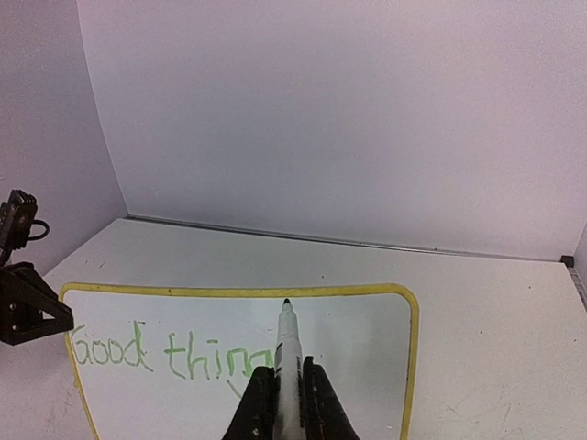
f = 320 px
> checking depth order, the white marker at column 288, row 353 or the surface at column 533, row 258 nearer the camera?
The white marker at column 288, row 353.
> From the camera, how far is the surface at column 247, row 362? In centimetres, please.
20.9 cm.
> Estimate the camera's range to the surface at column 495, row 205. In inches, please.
19.2 in.
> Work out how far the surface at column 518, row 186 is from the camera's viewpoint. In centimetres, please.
45.1 cm.
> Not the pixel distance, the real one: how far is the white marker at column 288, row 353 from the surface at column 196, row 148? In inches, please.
25.5 in.
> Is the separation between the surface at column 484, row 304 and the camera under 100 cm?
Yes.
